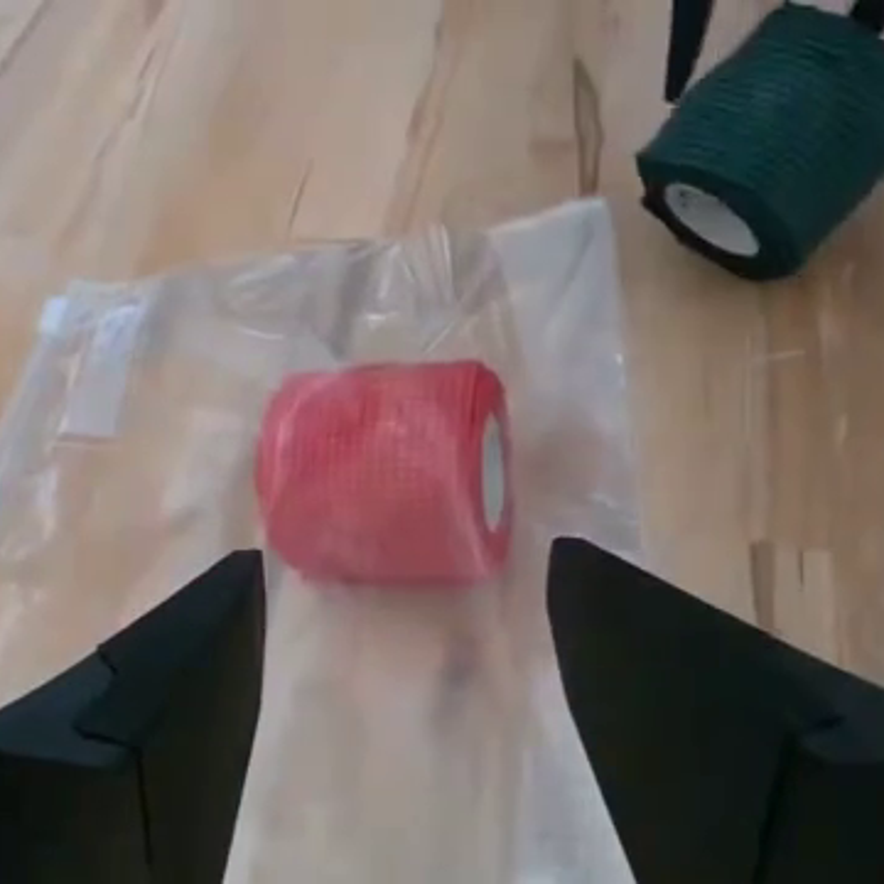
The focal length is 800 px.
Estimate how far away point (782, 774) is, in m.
0.060
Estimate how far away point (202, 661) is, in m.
0.075
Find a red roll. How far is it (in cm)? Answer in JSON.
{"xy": [381, 467], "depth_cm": 18.5}
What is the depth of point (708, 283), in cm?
24.6
